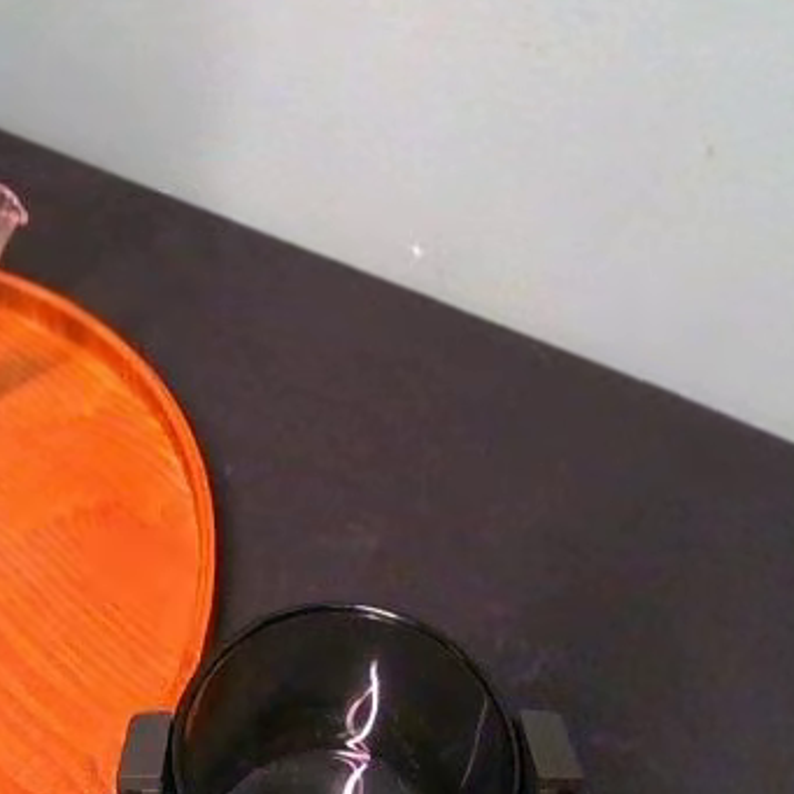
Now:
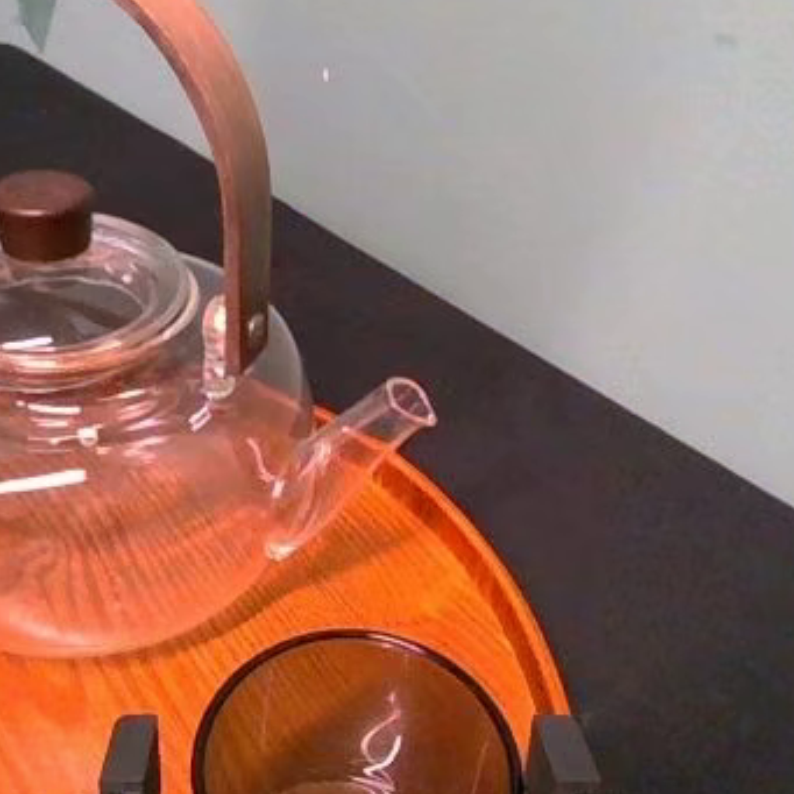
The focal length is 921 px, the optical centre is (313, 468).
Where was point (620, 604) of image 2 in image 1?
[260, 382]
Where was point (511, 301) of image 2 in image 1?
[155, 157]
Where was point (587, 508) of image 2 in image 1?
[232, 315]
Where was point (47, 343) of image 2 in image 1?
out of view
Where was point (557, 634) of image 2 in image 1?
[205, 414]
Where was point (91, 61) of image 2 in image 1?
out of view
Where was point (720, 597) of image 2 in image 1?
[345, 363]
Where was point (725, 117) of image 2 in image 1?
out of view
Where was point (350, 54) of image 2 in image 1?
out of view
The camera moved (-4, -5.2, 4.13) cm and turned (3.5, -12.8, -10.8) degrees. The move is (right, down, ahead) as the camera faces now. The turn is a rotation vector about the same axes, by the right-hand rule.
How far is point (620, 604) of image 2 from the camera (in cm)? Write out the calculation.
In image 1: (260, 382)
Lens distortion: small
Corrected for the turn = (260, 382) rotated by (-3.5, 12.8, 10.8) degrees = (478, 449)
Disparity in y = 449 - 604 = -155 px
Pixels from centre = 449 - 468 = -19 px
Depth = (focal length · move down - pixels from centre · move ahead) / disparity = (921 · (-5.2) - (-19) · 4.13) / (-155) = (-4789.2 - (-78.47)) / (-155) = -4710.73 / (-155) = 30.4 cm
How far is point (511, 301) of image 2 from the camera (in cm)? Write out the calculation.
In image 1: (155, 157)
Lens distortion: small
Corrected for the turn = (155, 157) rotated by (-3.5, 12.8, 10.8) degrees = (416, 216)
Disparity in x = 416 - 511 = -95 px
Pixels from centre = 416 - 313 = 103 px
Depth = (focal length · move right - pixels from centre · move ahead) / disparity = (921 · (-4) - 103 · 4.13) / (-95) = (-3684 - 425.39) / (-95) = -4109.39 / (-95) = 43.3 cm
